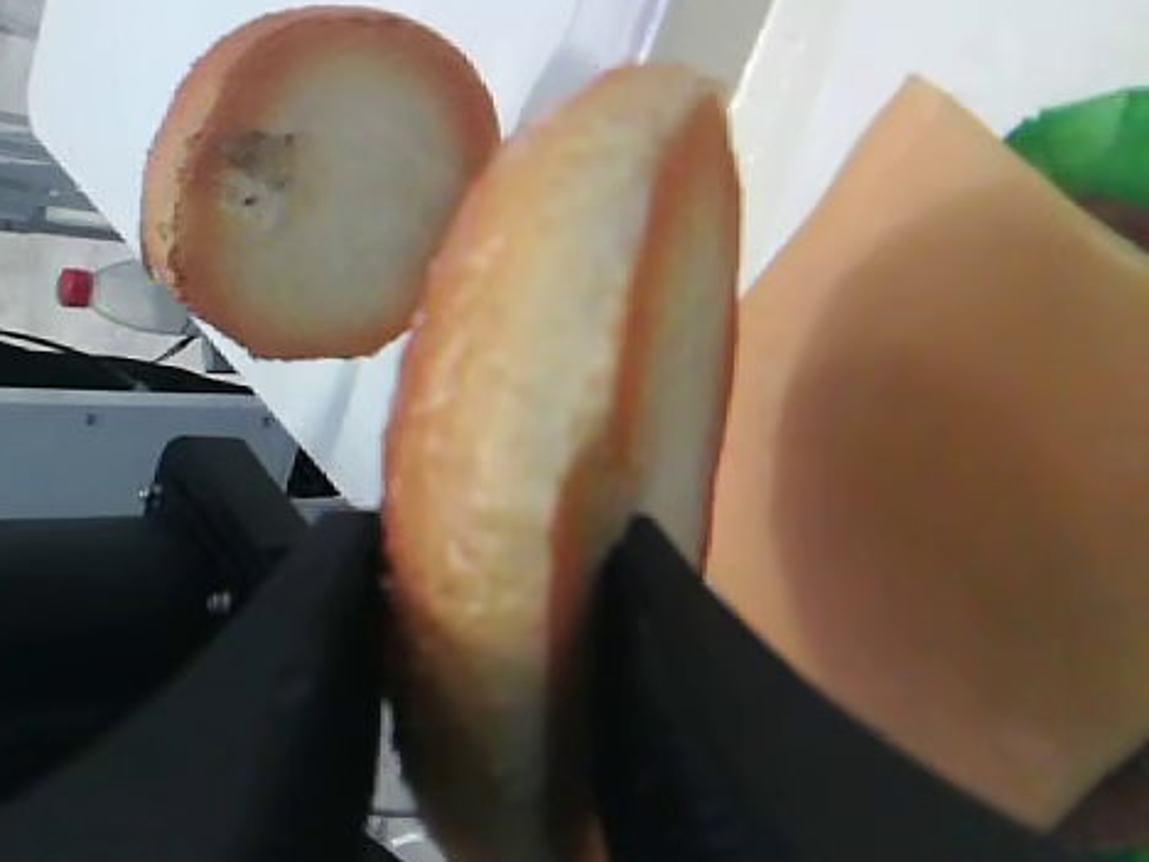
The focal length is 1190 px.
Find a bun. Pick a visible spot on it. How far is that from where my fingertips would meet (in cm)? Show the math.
Where the fingertips would meet: at (483, 591), depth ≈ 12.2 cm
Bun: at (320, 148), depth ≈ 29.2 cm
Ahead = object depth − fingertip depth = 29.2 − 12.2 = 17.0 cm
Right of the fingertips ≈ -4.1 cm
Down from the fingertips ≈ -7.3 cm
Total distance = √(ahead² + right² + down²) = √(17.0² + (-4.1)² + (-7.3)²) = 18.9 cm
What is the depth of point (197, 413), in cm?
96.6
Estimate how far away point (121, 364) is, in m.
1.089
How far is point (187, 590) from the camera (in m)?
0.420
